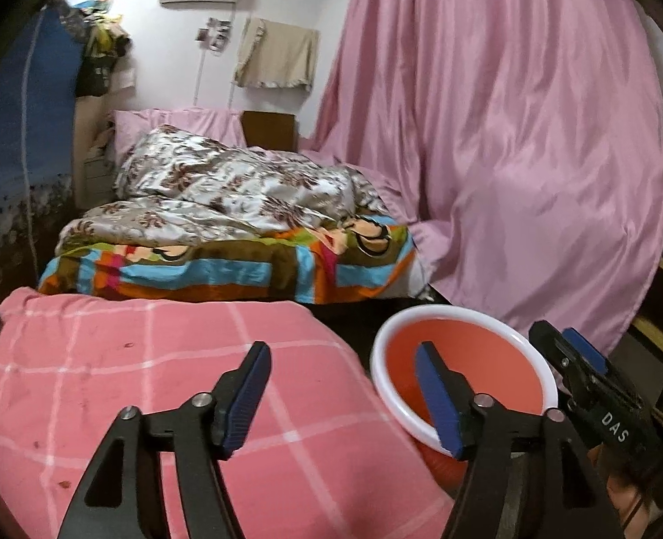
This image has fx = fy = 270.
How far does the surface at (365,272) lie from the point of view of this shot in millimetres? 754 millimeters
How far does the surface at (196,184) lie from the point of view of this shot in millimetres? 1001 millimeters
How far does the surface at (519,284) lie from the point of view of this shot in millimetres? 501 millimeters
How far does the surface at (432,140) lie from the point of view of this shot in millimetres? 1055 millimeters
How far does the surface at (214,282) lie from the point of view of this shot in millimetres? 597 millimeters
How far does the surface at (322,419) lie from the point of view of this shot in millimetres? 191 millimeters
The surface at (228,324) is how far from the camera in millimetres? 276 millimeters
